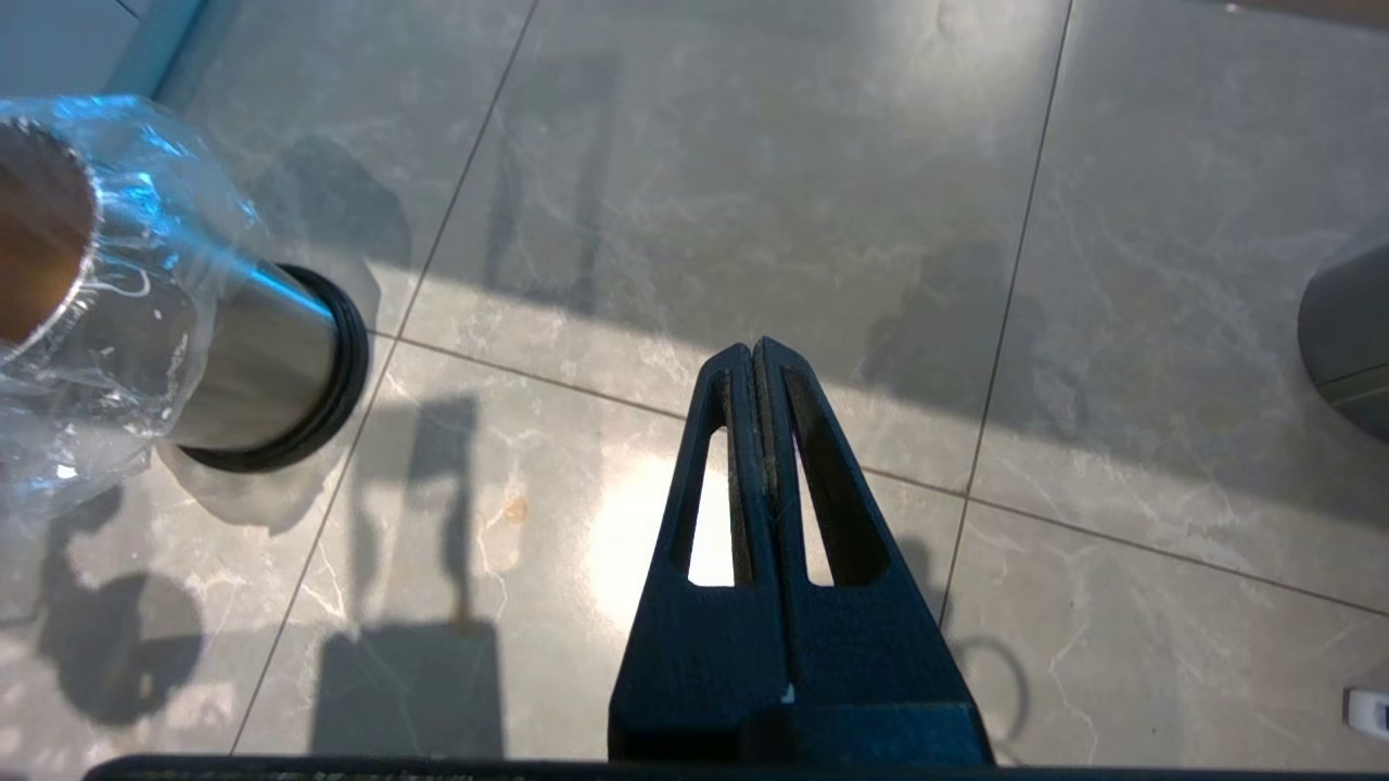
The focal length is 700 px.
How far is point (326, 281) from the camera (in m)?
0.724
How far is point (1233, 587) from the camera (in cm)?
59.7
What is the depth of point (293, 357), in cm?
62.8
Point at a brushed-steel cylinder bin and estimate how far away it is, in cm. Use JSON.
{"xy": [1342, 312], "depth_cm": 60.2}
